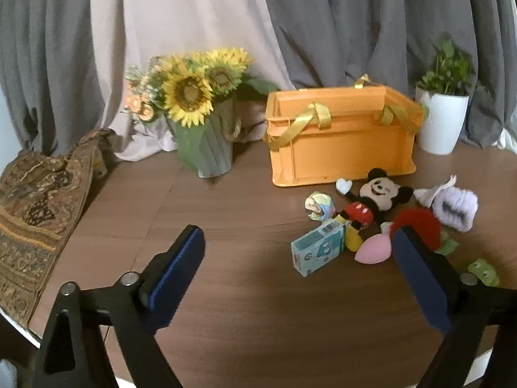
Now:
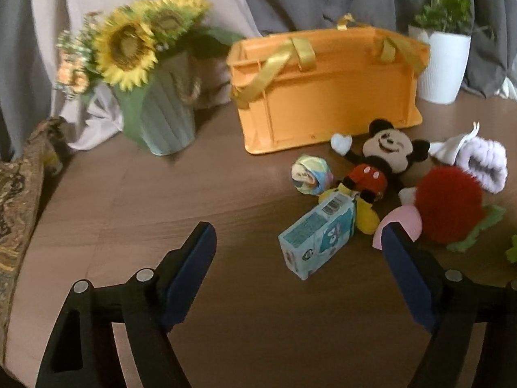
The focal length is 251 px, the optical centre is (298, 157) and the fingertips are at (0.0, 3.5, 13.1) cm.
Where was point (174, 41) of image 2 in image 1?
[226, 94]
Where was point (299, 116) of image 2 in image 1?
[316, 161]
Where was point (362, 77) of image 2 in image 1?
[366, 135]
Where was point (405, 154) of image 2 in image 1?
[390, 197]
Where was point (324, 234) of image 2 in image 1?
[320, 245]
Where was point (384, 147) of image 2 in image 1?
[374, 191]
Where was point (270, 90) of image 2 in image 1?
[296, 140]
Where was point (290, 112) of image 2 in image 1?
[309, 158]
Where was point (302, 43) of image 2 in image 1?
[322, 108]
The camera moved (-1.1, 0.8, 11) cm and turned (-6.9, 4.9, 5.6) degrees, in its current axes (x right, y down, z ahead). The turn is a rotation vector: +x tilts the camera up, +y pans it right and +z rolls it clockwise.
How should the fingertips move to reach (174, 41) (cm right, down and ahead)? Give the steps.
Match in image 1: (226, 94)
Lens distortion: too large to triangulate
Depth by eye ≈ 25.8 cm
Right of the camera ≈ -15.4 cm
Down from the camera ≈ -14.4 cm
Offset = (right, down, depth) − fingertips = (-15.4, -14.4, 25.8) − (0.0, 3.5, 13.1) = (-15.4, -17.9, 12.7) cm
Between the fingers? no
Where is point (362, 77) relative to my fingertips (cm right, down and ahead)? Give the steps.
Match in image 1: (366, 135)
Lens distortion: too large to triangulate
Depth by eye ≈ 32.1 cm
Right of the camera ≈ 8.7 cm
Down from the camera ≈ -11.0 cm
Offset = (right, down, depth) − fingertips = (8.7, -11.0, 32.1) − (0.0, 3.5, 13.1) = (8.7, -14.5, 19.0) cm
Between the fingers? no
